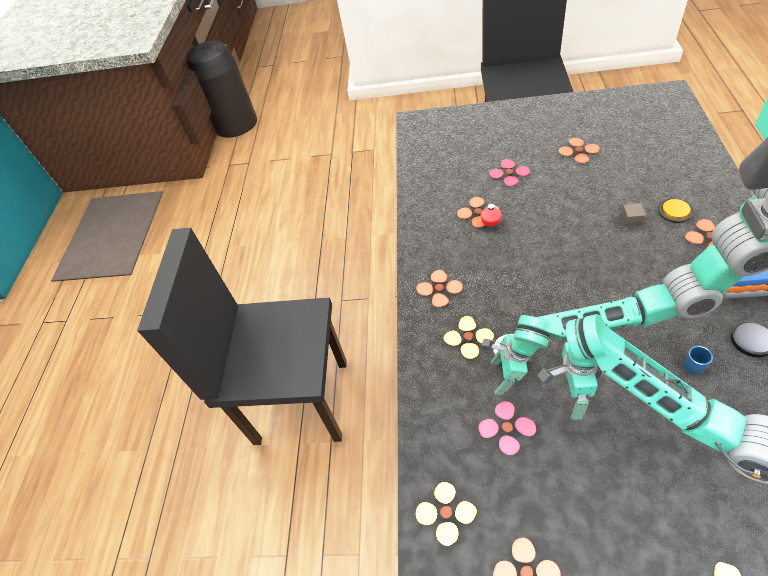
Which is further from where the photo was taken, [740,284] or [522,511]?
[740,284]

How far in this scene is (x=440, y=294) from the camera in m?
1.790

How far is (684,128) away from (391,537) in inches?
77.13

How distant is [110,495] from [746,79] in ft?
13.932

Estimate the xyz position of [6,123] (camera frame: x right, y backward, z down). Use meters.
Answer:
(-2.265, -3.239, -0.987)

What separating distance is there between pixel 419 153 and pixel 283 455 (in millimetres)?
1409

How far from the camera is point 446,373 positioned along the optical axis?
63.86 inches

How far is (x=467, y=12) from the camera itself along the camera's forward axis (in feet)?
11.194

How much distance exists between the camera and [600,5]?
11.051ft

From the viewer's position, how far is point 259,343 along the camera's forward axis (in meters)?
2.104

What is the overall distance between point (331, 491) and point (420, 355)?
874mm

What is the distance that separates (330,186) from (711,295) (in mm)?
2459

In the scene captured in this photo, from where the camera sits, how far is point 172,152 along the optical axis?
340.3 centimetres

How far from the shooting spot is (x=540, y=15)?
2.814 m

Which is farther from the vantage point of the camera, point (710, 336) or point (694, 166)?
point (694, 166)

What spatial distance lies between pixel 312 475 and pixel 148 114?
7.569 ft

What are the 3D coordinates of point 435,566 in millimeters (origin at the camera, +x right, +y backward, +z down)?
(125, -1310, 676)

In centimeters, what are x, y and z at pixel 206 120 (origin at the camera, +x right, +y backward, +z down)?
(-116.7, -354.9, -110.1)

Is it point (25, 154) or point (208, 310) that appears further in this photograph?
point (25, 154)

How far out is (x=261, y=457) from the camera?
2327 mm

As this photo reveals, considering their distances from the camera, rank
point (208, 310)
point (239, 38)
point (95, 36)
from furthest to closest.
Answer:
point (239, 38)
point (95, 36)
point (208, 310)

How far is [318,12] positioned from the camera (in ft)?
15.679

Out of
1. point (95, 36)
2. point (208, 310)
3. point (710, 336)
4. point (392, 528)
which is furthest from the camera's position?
point (95, 36)
